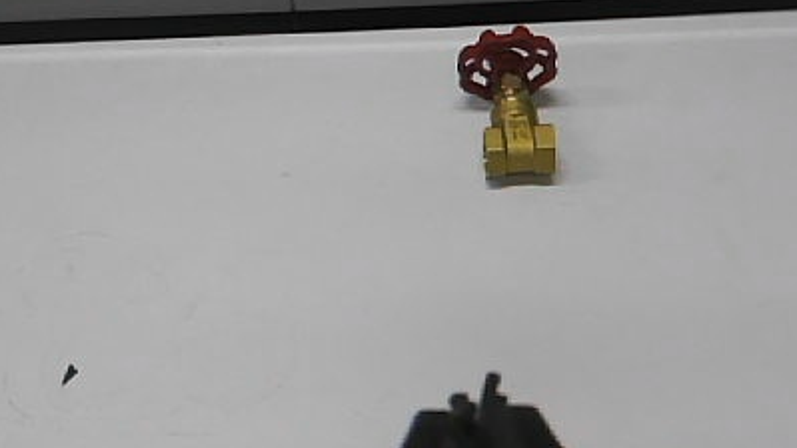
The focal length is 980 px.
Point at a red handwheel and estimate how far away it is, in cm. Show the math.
Pixel: (524, 53)
Opposite edges: (458, 68), (557, 56)
Size in the image = sqrt((557 - 458)**2 + (68 - 56)**2) = 100 px
Physical size ~ 5.0 cm
Distance = focal length * physical size / size in the image = 980 * 5.0 / 100 = 49.0 cm
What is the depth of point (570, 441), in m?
0.381
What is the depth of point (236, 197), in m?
0.471
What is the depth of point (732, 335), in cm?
41.5
